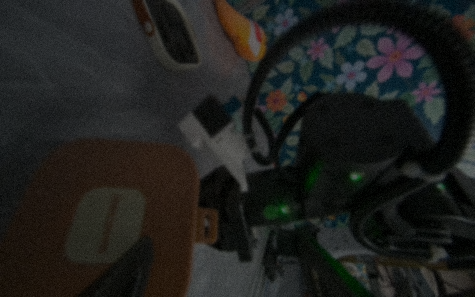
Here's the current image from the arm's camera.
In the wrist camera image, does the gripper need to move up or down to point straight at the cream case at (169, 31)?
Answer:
up
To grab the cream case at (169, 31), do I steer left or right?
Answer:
left
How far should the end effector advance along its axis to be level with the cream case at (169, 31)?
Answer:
approximately 26.0 centimetres
